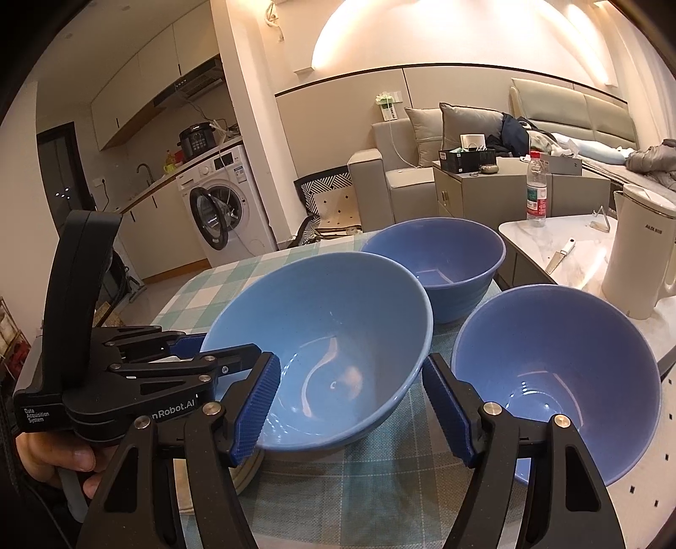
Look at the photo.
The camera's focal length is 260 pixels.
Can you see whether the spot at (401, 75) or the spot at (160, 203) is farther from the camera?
spot at (160, 203)
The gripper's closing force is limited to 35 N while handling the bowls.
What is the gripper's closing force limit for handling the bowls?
The closing force limit is 35 N.
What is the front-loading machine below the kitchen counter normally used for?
Washing clothes
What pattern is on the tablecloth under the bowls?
The tablecloth has a checked pattern.
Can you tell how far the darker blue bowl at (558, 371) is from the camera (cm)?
16
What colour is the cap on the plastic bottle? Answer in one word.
Red
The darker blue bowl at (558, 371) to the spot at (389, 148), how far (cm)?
190
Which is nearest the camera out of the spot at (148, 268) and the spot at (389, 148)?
spot at (389, 148)
